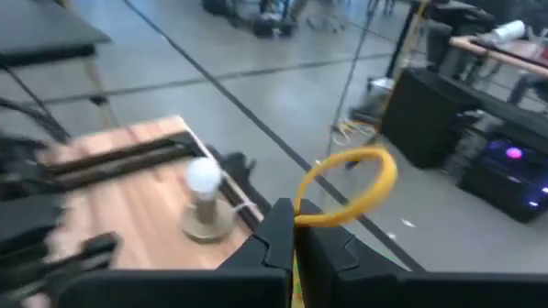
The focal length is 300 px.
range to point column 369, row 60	4.15 m.
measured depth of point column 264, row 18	4.26 m.
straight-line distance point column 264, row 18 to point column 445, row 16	2.48 m.
